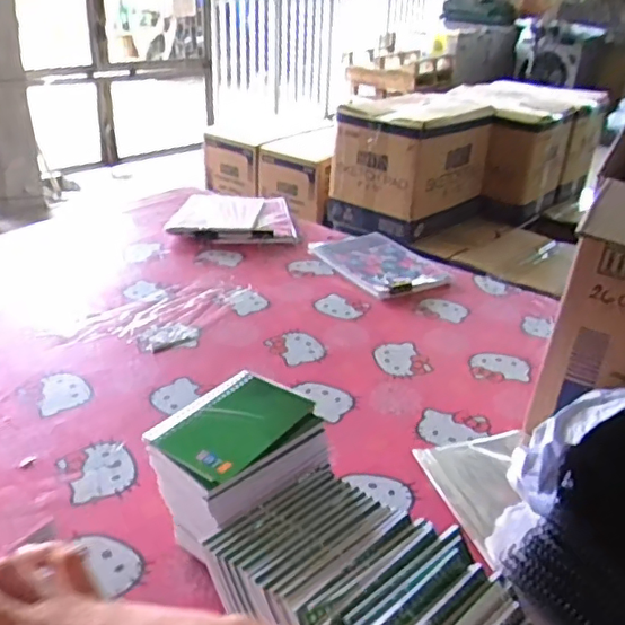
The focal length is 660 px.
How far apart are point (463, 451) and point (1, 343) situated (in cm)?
59.5

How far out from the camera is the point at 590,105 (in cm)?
243.3

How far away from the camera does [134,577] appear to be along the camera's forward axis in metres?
0.544

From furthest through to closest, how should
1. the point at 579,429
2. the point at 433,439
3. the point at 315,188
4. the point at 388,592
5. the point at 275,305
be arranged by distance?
the point at 315,188 > the point at 275,305 > the point at 433,439 > the point at 579,429 > the point at 388,592

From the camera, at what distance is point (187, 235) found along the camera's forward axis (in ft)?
3.878

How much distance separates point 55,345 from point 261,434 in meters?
0.424

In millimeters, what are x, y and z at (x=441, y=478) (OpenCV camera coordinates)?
(131, 168, 664)

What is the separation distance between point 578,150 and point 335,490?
2.288 metres

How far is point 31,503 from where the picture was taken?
0.609 meters

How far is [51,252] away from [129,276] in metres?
0.199

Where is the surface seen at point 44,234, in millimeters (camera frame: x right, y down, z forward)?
(-501, -147, 1228)

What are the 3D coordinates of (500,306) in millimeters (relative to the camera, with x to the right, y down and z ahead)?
(295, -10, 1031)

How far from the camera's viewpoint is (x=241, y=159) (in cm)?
250.4

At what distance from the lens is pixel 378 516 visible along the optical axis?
0.543 m

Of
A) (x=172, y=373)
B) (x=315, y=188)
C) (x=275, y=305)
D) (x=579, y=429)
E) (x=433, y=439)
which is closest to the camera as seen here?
(x=579, y=429)

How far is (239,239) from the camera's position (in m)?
1.197

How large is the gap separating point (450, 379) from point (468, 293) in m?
0.255

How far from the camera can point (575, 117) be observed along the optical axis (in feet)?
7.955

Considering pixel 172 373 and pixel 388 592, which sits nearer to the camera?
pixel 388 592

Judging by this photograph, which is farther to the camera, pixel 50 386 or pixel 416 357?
pixel 416 357

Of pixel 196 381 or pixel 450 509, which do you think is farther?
pixel 196 381

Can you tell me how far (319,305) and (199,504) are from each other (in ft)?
1.717

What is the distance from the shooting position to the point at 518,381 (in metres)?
0.839
